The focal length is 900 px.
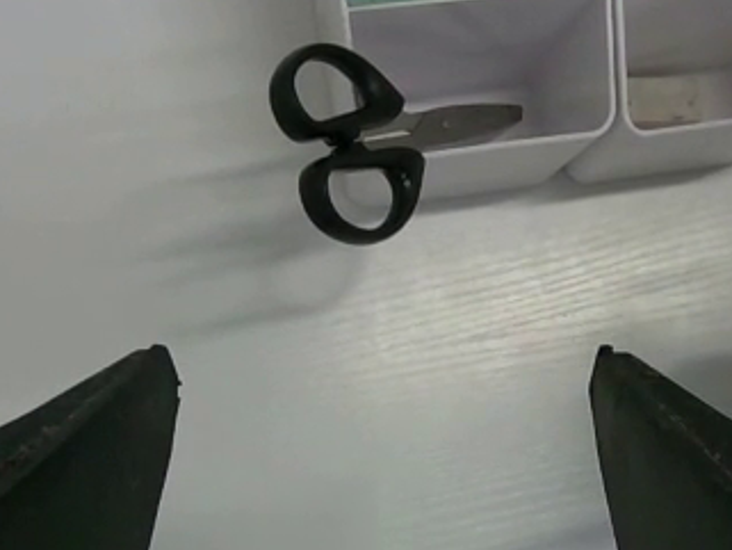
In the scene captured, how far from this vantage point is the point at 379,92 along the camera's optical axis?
0.296 metres

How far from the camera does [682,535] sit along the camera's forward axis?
0.328 ft

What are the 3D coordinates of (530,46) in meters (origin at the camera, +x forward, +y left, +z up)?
(0.350, -0.065, 0.091)

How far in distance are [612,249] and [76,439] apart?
0.310m

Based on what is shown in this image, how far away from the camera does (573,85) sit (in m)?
0.344

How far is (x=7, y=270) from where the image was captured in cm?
35.8

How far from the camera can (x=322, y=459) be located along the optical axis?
14.05 inches

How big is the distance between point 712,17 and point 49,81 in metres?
0.269

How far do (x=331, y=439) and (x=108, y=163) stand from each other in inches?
5.67

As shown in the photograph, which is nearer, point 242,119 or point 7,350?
point 7,350

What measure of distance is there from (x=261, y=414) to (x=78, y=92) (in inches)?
5.99

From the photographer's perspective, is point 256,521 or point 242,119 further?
point 242,119

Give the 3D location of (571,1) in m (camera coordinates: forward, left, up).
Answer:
(0.312, -0.073, 0.097)

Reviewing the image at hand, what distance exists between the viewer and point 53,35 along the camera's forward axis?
1.237 ft

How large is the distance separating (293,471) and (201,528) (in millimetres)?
40

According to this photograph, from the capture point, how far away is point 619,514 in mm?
132

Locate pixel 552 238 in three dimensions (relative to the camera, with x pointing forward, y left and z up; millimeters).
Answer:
(382, -81, 16)

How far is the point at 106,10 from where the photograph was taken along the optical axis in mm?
381

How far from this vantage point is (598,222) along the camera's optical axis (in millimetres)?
385

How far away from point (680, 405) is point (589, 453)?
26.7 cm

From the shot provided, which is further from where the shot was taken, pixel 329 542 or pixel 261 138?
pixel 261 138
